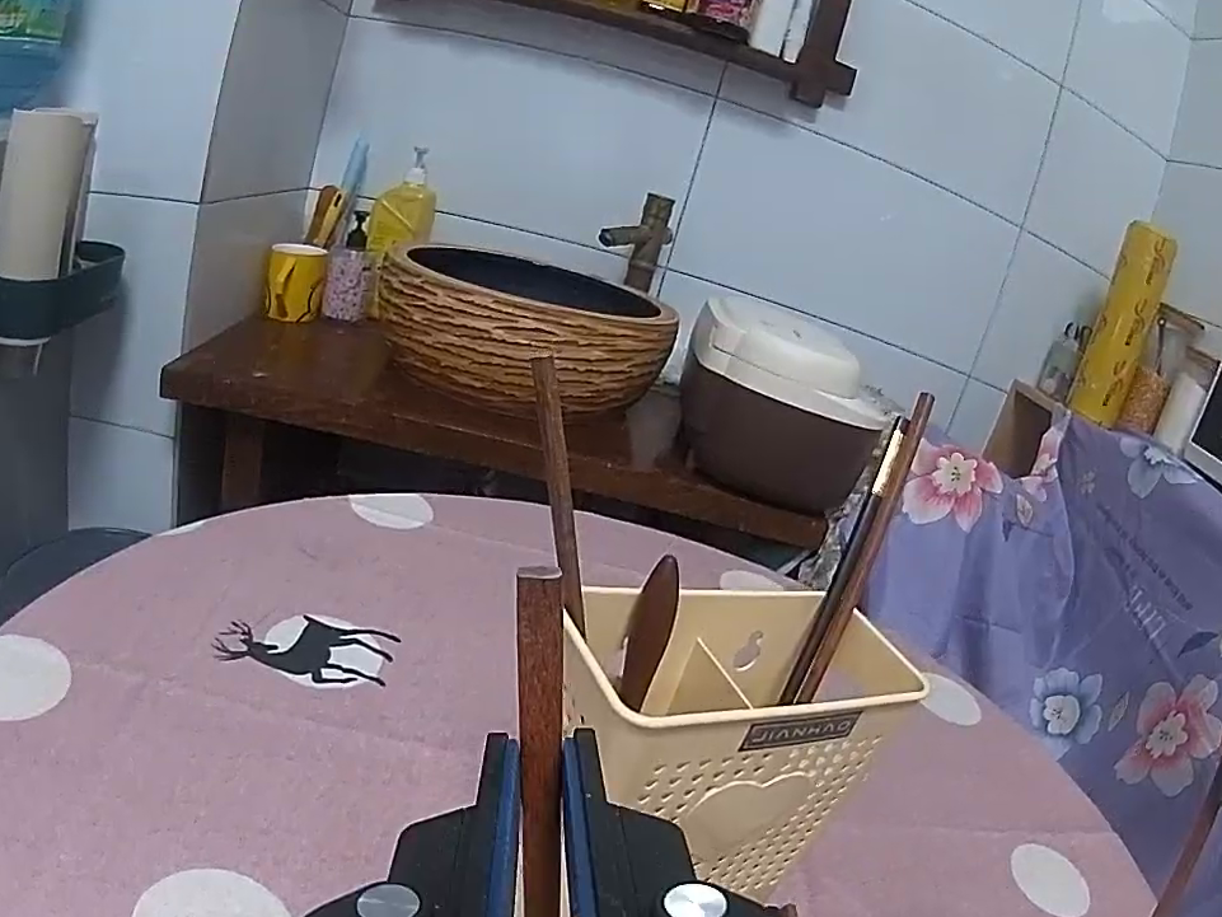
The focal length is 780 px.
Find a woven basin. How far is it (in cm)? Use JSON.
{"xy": [472, 319], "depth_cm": 80.9}
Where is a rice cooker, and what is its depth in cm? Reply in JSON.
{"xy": [782, 422], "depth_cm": 78.5}
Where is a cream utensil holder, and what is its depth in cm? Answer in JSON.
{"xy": [747, 772], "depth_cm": 25.4}
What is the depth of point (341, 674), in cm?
43.6
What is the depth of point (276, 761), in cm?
36.3
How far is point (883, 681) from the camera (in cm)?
29.5
